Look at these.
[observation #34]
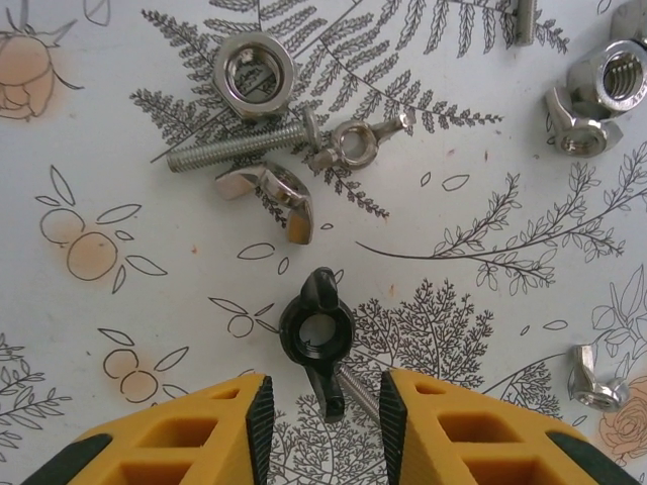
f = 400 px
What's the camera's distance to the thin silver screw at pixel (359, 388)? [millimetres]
116
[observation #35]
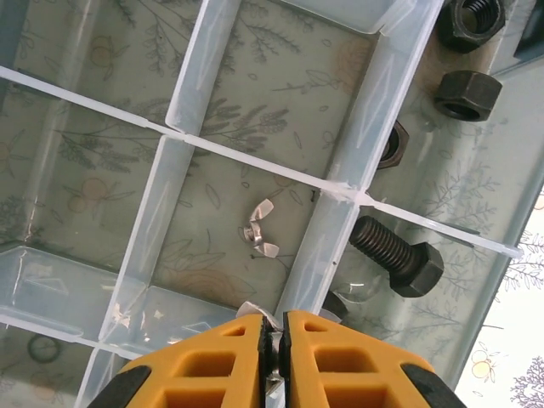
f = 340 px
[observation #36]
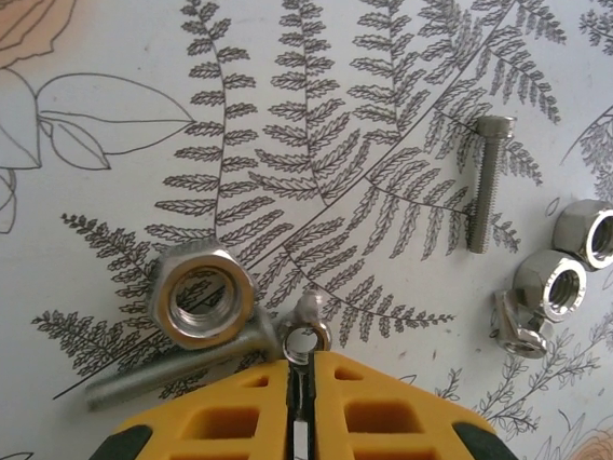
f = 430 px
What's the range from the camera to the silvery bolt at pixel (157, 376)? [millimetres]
83
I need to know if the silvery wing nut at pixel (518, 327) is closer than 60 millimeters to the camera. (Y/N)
N
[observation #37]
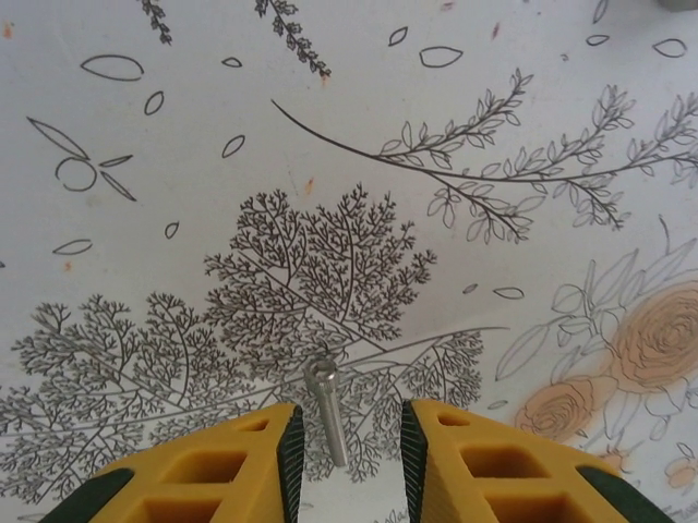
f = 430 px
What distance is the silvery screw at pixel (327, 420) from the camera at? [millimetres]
113
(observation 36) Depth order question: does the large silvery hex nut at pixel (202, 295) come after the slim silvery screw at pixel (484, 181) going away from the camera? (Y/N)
N
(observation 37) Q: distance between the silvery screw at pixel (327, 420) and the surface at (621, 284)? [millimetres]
87
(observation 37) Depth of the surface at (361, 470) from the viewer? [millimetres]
126
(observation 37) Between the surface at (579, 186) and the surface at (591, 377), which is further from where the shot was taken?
surface at (591, 377)
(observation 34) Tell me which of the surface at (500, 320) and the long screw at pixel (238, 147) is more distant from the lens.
surface at (500, 320)
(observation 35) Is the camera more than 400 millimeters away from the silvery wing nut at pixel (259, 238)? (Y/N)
N
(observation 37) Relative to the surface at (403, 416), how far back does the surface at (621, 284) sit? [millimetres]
24
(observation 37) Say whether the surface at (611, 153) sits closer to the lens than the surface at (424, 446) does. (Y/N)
N
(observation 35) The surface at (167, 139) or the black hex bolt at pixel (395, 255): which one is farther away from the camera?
black hex bolt at pixel (395, 255)
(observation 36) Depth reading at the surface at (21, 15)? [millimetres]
65
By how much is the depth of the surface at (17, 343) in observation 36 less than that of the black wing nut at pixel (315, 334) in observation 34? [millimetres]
37
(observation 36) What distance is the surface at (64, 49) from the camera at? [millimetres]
68
